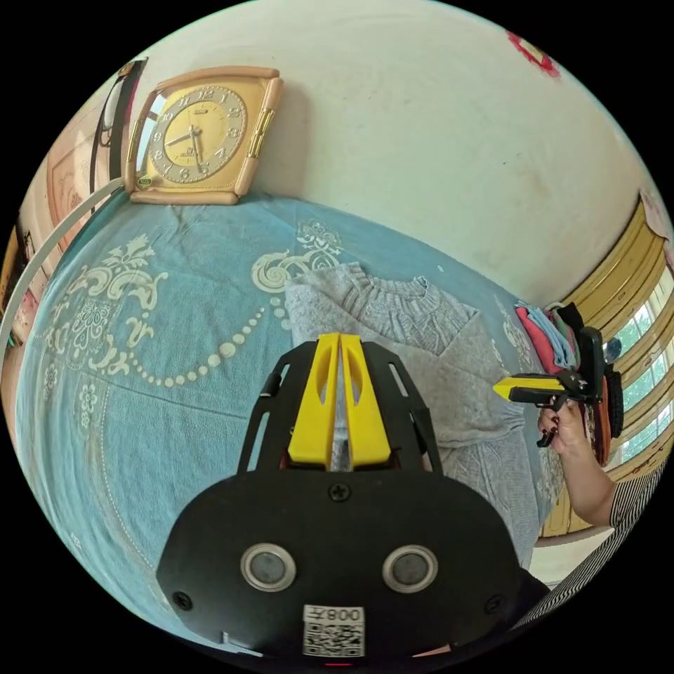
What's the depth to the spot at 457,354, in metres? ~0.505 metres
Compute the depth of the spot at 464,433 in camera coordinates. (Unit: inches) ~15.1 inches
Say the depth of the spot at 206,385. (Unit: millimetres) ~277 millimetres
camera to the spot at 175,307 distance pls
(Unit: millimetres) ~313 millimetres
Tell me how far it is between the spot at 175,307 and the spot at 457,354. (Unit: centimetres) ~70.5 centimetres
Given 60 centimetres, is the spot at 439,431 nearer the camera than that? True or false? true
